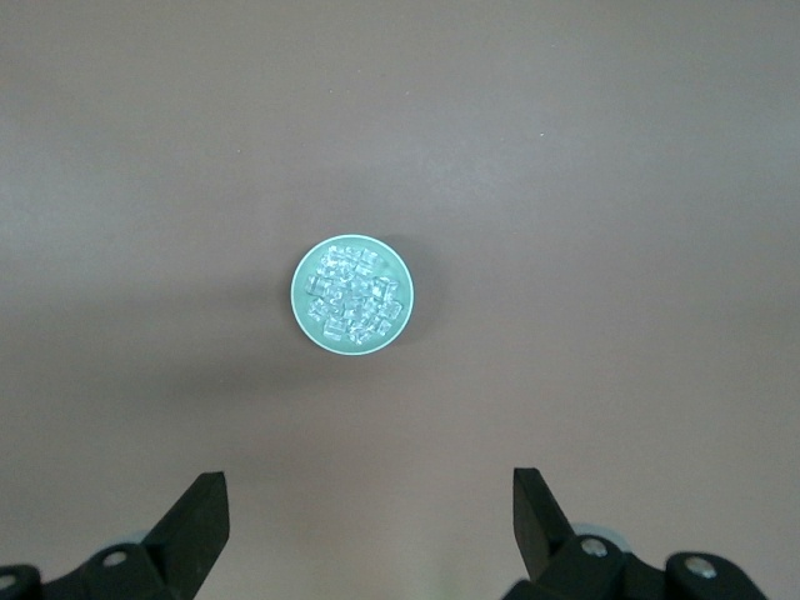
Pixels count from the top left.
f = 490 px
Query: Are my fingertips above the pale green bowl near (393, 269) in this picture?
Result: No.
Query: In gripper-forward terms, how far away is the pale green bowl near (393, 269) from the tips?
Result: Counting only the direction the gripper points, the pale green bowl is ahead of the jaw tips by 40.3 centimeters.
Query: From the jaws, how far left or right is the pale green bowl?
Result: For the fingers to line up with the pale green bowl, the hand should shift 0.3 centimeters to the right.
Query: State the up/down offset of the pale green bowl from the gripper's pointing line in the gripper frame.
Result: In the wrist camera image, the vertical offset of the pale green bowl from the gripper's pointing line is 5.1 centimeters up.
